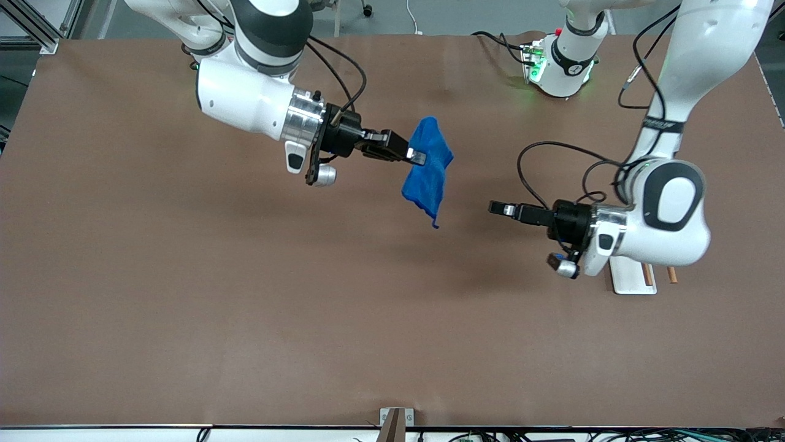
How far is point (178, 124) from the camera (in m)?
1.27
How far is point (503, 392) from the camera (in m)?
0.98
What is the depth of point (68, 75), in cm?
135.0
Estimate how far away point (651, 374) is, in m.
0.99
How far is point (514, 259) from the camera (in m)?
1.10
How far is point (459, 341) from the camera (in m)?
1.03
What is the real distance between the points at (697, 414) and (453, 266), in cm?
67.0
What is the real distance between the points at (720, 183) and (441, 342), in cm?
94.8
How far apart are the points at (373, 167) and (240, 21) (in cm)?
72.0
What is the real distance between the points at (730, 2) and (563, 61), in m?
0.64
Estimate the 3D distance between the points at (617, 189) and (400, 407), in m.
0.69
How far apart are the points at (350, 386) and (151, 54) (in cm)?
128.4
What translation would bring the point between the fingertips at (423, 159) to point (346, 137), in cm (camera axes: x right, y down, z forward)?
-12.5, -2.1, -8.1
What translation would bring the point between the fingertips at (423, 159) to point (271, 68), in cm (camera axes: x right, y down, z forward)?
-22.9, -11.5, -11.3
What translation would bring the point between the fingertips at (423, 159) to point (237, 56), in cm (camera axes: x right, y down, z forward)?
-28.2, -13.5, -10.8
